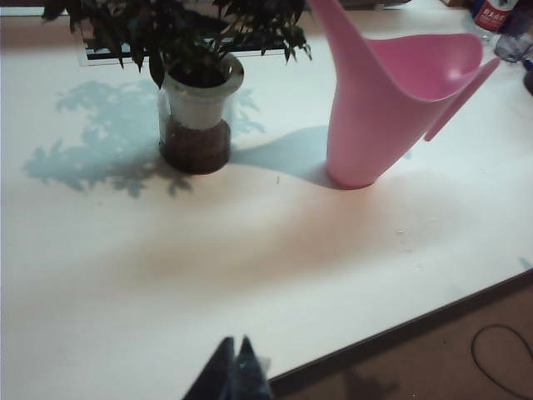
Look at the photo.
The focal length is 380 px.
Measured against the claw, the potted plant lies left.
For the fingertips to be even with the potted plant, the arm must advance 298 mm.
The gripper, to aim squarely at the potted plant, must move in the image up.
